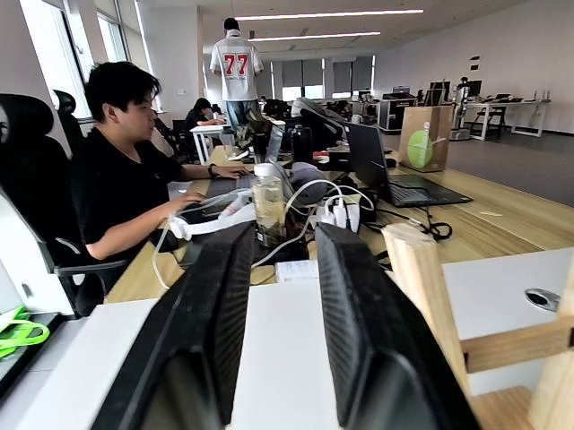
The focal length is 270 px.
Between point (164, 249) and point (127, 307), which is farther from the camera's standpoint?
point (164, 249)

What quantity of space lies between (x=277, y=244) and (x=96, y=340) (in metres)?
0.365

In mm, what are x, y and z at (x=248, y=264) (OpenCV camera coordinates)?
(-12, 14, 87)

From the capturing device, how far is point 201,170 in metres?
1.356

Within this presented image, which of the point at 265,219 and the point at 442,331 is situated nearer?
the point at 442,331

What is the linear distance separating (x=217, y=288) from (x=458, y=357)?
0.203 meters

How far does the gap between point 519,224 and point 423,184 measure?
0.396 m

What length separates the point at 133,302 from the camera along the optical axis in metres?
0.524

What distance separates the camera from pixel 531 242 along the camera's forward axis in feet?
2.052

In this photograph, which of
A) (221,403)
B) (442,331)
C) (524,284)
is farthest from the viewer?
(524,284)

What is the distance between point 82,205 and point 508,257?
1.177 meters

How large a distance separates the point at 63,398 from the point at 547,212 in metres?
1.126

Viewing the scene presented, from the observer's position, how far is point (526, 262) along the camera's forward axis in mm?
545

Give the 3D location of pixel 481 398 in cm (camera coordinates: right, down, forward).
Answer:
(20.5, 18.5, 28.4)

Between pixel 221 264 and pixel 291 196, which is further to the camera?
pixel 291 196

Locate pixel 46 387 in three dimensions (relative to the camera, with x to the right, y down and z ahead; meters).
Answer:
(-0.325, 0.226, 0.365)

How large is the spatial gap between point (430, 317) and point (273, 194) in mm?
423

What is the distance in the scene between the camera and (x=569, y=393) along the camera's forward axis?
0.222 meters

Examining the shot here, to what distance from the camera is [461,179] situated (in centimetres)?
110.6

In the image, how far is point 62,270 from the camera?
968 mm

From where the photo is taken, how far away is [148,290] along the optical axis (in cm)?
56.3

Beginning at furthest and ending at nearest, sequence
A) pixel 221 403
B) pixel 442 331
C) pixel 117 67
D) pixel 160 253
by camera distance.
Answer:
pixel 117 67, pixel 160 253, pixel 442 331, pixel 221 403

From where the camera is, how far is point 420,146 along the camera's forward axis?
1.227m
